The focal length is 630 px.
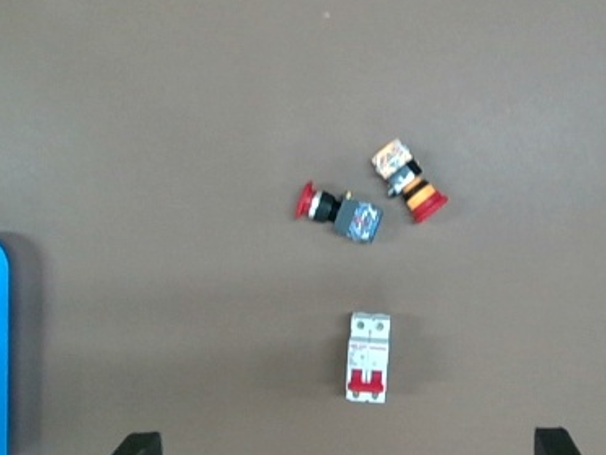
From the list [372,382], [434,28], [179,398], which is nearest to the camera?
[372,382]

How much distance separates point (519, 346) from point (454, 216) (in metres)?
0.142

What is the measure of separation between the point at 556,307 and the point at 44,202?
51.1 cm

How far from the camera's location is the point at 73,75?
0.644 m

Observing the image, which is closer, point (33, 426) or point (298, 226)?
point (298, 226)

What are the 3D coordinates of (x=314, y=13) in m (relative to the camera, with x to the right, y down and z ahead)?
(0.012, -0.207, 0.608)

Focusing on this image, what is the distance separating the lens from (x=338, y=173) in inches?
24.06

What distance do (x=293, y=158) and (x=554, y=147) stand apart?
0.833 feet

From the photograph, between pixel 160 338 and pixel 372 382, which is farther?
pixel 160 338

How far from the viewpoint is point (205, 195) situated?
0.630 meters

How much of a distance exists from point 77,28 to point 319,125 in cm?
25.5

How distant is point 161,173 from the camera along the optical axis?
0.635 m

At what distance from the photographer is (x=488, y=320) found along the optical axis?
59.7 cm

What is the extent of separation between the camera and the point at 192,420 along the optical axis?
64.1 cm

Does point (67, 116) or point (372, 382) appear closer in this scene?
point (372, 382)

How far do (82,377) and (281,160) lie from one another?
29.2 centimetres

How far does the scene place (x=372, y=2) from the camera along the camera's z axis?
1.966 ft

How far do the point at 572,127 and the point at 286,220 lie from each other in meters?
0.292

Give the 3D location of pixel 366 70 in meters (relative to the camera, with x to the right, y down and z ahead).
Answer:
(0.062, -0.152, 0.603)

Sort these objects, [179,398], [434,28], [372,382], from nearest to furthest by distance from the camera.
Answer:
[372,382]
[434,28]
[179,398]

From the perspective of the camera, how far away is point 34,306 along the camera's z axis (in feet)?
2.162

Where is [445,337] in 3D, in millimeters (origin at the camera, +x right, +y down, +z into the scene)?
(139, 107, 603)

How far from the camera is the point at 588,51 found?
57.1cm
